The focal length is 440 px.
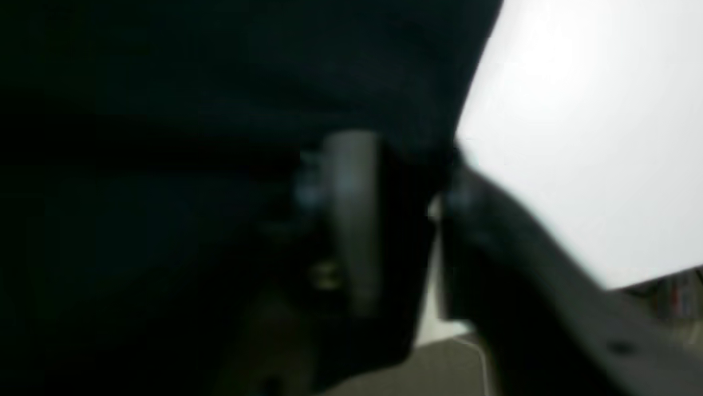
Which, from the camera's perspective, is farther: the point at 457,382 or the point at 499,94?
the point at 457,382

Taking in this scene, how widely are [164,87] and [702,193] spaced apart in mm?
151

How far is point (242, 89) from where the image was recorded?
10.7cm

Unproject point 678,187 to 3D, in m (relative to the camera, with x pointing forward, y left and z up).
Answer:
(0.119, -0.097, 0.003)

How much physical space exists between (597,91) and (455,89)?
44 mm

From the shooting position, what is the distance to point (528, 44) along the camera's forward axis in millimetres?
109

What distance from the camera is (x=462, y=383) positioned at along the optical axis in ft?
3.049

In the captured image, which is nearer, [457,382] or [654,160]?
[654,160]

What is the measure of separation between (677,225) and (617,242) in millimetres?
21

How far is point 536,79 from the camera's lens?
0.110 meters

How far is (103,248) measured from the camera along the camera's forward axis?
110 mm

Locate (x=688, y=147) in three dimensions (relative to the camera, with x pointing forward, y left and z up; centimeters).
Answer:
(11.8, -9.9, 1.5)

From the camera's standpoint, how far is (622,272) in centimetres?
11.9

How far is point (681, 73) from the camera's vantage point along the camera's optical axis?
0.115 meters

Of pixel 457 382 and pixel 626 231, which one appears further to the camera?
pixel 457 382

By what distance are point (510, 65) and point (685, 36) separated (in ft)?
0.186

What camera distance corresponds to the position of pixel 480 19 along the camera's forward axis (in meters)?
0.102

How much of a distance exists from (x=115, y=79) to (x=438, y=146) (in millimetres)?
75

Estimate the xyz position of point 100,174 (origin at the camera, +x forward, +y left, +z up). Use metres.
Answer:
(0.109, 0.057, 0.005)

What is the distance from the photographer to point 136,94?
106 millimetres
